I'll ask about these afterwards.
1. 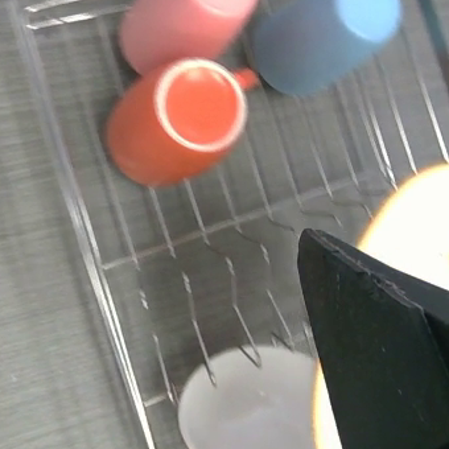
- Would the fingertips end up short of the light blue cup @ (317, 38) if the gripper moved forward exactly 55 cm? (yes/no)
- No
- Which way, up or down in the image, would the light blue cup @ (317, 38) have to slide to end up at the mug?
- Down
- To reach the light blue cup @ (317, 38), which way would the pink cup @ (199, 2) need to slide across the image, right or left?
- Right
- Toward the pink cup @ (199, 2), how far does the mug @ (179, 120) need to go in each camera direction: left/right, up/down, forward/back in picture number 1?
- 1.3 cm to the right, 7.4 cm up, 1.1 cm forward
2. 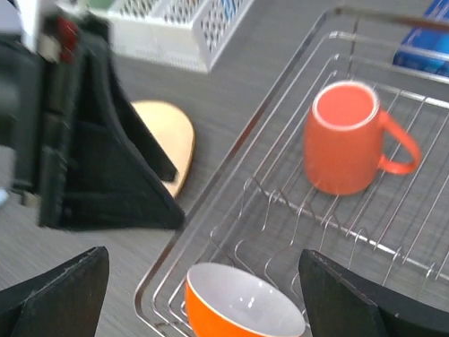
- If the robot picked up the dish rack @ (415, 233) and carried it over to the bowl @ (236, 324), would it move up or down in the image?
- Down
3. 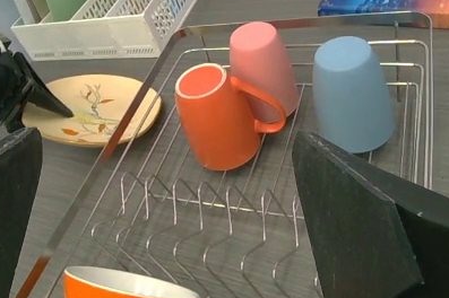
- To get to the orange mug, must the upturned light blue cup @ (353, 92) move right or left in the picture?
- Left
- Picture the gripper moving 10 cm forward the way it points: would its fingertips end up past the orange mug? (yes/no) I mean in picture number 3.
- No
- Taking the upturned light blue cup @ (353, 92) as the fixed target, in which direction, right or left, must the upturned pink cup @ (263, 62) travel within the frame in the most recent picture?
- Right
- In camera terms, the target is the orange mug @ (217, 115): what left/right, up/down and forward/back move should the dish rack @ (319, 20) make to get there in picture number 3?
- 13.1 cm to the left, 11.0 cm down, 7.6 cm back
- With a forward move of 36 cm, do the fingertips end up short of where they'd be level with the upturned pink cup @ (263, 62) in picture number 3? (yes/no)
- No
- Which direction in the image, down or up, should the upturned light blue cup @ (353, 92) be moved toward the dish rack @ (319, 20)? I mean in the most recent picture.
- Up
